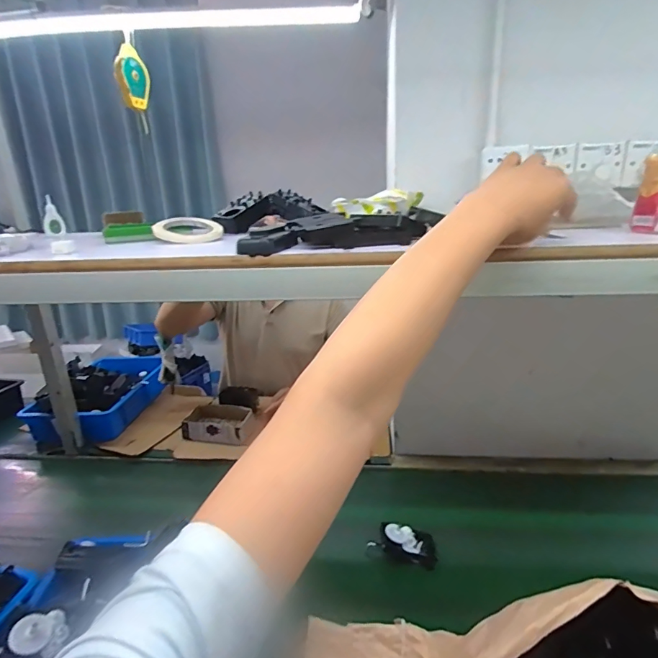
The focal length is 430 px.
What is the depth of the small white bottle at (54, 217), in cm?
87.9
